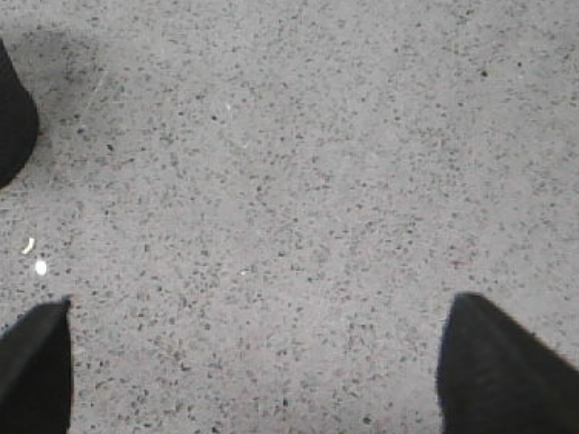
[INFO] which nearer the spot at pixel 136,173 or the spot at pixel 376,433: the spot at pixel 376,433
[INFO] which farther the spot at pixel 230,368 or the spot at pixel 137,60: the spot at pixel 137,60
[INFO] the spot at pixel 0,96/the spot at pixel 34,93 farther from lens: the spot at pixel 34,93
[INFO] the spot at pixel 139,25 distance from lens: 0.38 m
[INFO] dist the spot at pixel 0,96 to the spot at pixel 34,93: 0.05 m
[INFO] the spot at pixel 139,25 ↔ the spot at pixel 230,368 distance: 0.18 m
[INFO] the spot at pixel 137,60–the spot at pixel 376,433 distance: 0.20 m
